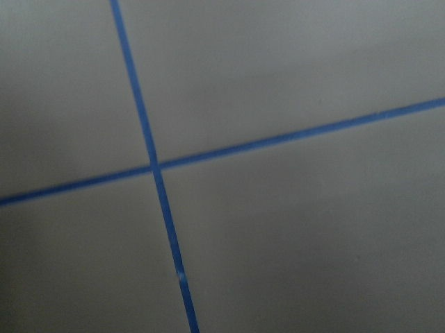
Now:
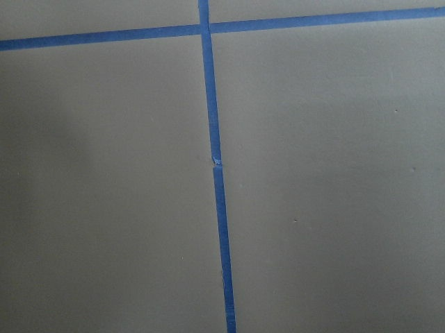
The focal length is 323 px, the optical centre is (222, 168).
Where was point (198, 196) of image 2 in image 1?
[170, 308]
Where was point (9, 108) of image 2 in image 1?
[2, 255]
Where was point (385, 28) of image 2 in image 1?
[309, 143]
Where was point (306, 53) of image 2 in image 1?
[244, 174]
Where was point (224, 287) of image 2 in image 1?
out of view
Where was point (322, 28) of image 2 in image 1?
[254, 151]
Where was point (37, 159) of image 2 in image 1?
[30, 295]
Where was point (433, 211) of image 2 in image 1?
[382, 293]
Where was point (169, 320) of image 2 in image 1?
out of view
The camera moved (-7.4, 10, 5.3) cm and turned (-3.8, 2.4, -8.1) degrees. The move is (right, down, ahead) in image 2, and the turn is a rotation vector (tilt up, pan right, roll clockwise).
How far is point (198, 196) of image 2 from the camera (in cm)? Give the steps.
In image 1: (170, 308)
Lens distortion: small
Corrected for the turn = (170, 308) rotated by (3.8, -2.4, 8.1) degrees = (140, 275)
Disparity in y = 275 - 196 = 79 px
Pixels from centre = 275 - 168 = 107 px
Depth = (focal length * move down - pixels from centre * move ahead) / disparity = (323 * 10 - 107 * 5.3) / 79 = (3230 - 567.1) / 79 = 2662.9 / 79 = 33.7 cm
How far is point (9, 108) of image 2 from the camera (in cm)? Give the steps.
In image 1: (2, 255)
Lens distortion: small
Corrected for the turn = (2, 255) rotated by (3.8, -2.4, 8.1) degrees = (-24, 202)
Disparity in y = 202 - 108 = 94 px
Pixels from centre = 202 - 168 = 34 px
Depth = (focal length * move down - pixels from centre * move ahead) / disparity = (323 * 10 - 34 * 5.3) / 94 = (3230 - 180.2) / 94 = 3049.8 / 94 = 32.4 cm
